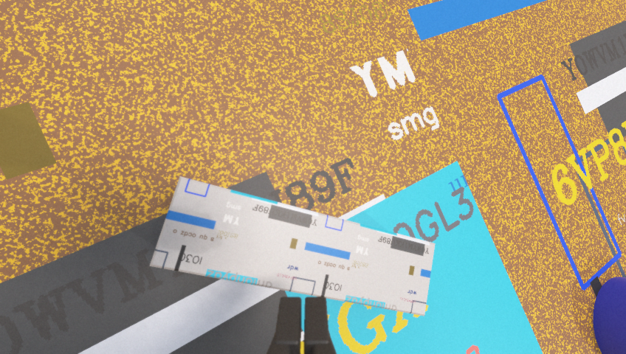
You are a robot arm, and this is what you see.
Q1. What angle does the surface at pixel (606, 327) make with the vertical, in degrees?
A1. 0 degrees.

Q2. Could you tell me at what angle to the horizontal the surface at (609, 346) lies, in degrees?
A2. 90 degrees.

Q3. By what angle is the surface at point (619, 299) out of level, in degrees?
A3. 90 degrees.

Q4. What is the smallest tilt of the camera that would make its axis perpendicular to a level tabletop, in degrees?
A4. 18 degrees.

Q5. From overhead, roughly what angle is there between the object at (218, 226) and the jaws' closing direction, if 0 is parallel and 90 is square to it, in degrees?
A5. 14 degrees.

